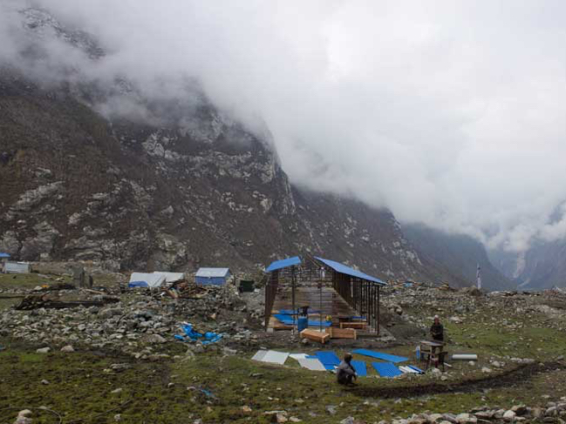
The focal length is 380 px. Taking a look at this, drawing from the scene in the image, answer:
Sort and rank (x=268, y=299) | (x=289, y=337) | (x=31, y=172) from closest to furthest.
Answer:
(x=289, y=337), (x=268, y=299), (x=31, y=172)

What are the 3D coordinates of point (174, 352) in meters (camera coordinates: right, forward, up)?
(-3.86, 13.73, -5.02)

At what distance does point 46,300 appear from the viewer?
68.8 feet

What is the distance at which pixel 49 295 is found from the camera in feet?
76.7

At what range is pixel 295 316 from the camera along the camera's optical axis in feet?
71.4

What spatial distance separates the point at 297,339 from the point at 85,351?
8.61 m

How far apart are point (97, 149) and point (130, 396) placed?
246ft

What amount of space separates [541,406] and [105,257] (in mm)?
61414

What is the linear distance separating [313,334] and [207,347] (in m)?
4.72

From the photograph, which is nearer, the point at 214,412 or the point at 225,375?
the point at 214,412

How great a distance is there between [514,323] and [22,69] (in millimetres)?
95138

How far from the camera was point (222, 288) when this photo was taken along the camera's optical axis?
36636 millimetres

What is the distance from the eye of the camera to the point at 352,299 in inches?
1116

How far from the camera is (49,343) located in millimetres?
13423

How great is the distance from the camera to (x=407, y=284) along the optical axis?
48.3m

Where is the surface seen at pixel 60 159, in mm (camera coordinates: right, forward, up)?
(-39078, 67753, 9178)

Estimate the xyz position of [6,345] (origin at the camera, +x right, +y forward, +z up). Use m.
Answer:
(-9.40, 13.13, -4.54)

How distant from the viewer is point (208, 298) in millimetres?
27819

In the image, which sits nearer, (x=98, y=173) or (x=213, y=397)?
(x=213, y=397)

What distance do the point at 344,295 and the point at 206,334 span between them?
56.3 feet

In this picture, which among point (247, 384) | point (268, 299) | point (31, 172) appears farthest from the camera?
point (31, 172)

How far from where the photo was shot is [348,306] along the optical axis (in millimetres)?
27643

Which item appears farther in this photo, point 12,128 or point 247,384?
point 12,128
